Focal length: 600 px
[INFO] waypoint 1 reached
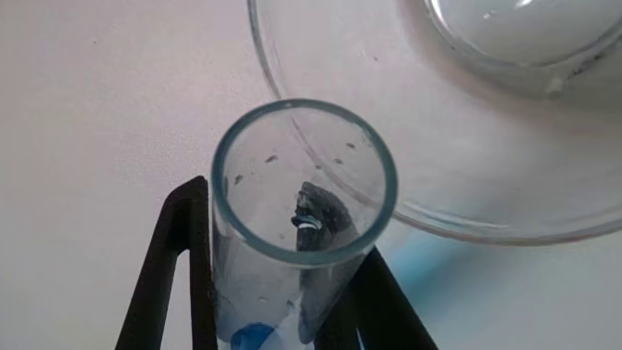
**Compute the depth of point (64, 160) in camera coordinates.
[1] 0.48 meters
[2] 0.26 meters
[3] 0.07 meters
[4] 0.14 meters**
2

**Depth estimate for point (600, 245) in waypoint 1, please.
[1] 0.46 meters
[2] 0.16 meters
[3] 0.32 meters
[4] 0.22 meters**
2

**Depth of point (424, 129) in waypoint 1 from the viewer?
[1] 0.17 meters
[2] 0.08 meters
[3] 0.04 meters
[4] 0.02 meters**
1

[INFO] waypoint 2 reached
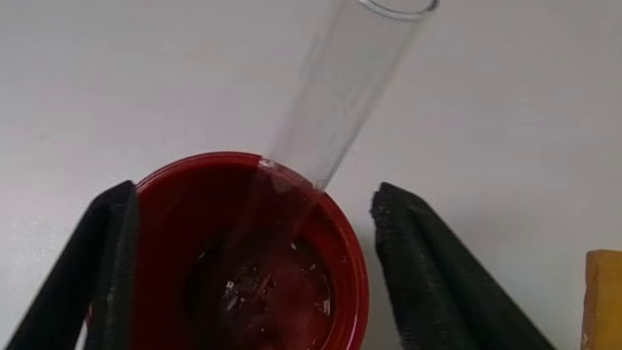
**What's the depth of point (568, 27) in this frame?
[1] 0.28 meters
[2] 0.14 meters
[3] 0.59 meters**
1

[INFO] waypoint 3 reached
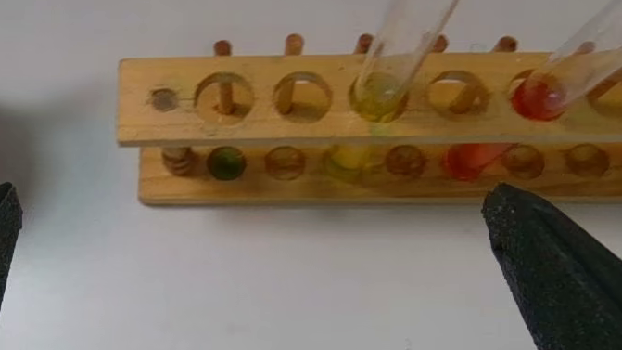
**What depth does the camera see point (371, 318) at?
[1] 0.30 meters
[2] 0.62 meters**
1

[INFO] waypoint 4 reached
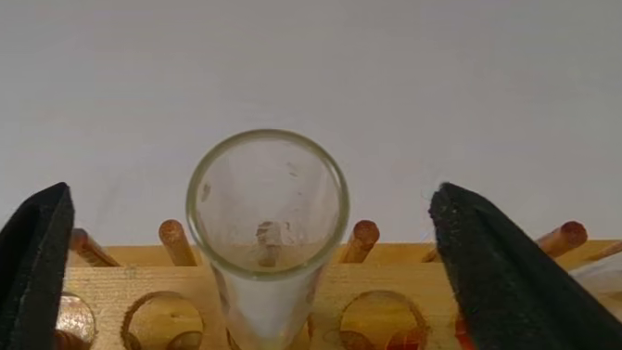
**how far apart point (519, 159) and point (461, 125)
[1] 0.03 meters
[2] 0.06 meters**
1

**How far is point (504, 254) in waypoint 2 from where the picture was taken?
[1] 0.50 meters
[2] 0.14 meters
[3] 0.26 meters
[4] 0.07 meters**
3

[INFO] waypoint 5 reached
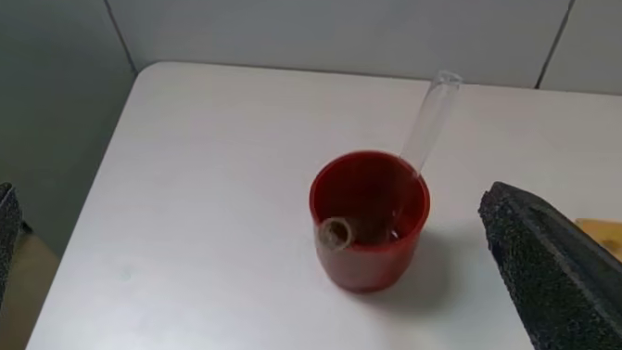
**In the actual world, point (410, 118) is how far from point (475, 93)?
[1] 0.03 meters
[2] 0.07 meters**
2

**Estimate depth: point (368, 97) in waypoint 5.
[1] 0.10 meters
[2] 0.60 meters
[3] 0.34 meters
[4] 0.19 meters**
2

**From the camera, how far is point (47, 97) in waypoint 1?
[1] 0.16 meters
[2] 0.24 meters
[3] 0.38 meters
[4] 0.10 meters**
2

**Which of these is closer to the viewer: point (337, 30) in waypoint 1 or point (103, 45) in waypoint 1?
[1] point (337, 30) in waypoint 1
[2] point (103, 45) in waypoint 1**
1

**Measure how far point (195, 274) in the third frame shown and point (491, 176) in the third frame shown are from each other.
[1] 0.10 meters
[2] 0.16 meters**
2

